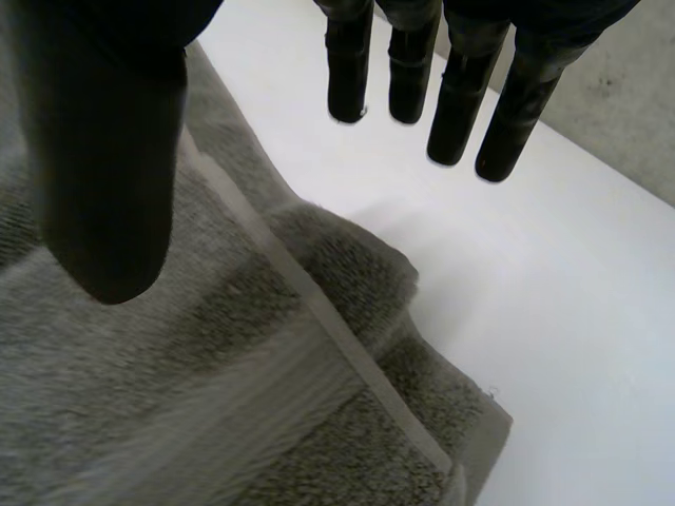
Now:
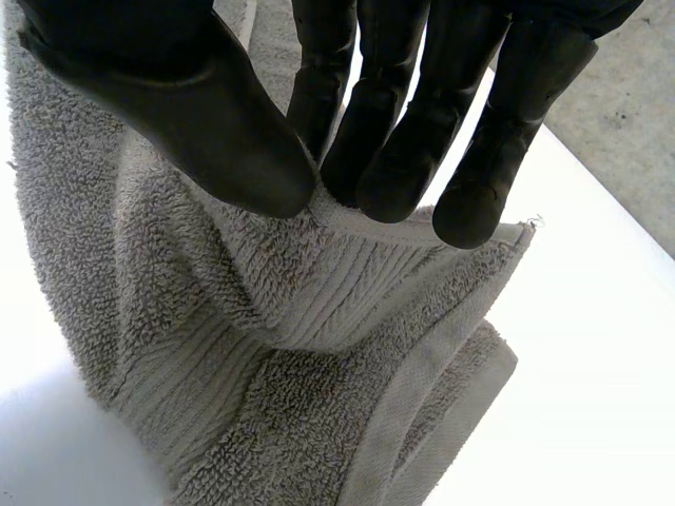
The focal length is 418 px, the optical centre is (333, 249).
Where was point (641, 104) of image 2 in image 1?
[626, 65]
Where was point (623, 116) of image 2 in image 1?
[609, 82]
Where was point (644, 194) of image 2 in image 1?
[655, 163]
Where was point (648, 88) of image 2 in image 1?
[629, 45]
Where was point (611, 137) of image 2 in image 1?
[600, 108]
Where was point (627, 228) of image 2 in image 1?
[642, 205]
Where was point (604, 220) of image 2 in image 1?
[613, 202]
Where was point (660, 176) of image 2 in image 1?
[668, 139]
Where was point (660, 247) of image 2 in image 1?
out of view
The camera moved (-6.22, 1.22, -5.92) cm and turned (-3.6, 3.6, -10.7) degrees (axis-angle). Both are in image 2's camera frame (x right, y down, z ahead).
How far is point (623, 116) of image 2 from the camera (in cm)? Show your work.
Same point in image 1: (609, 82)
Lens distortion: small
Corrected for the turn = (609, 82) rotated by (3.6, -3.6, 10.7) degrees = (606, 110)
Shift in x = 606 - 623 = -17 px
Pixels from centre = 606 - 333 = 273 px
Depth = (focal length · move right - pixels from centre · move ahead) / shift = (418 · (-6.22) - 273 · (-5.92)) / (-17) = (-2599.96 - (-1616.16)) / (-17) = -983.8 / (-17) = 57.9 cm
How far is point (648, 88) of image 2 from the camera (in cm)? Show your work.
Same point in image 1: (629, 45)
Lens distortion: small
Corrected for the turn = (629, 45) rotated by (3.6, -3.6, 10.7) degrees = (633, 78)
Shift in x = 633 - 648 = -15 px
Pixels from centre = 633 - 333 = 300 px
Depth = (focal length · move right - pixels from centre · move ahead) / shift = (418 · (-6.22) - 300 · (-5.92)) / (-15) = (-2599.96 - (-1776)) / (-15) = -823.96 / (-15) = 54.9 cm
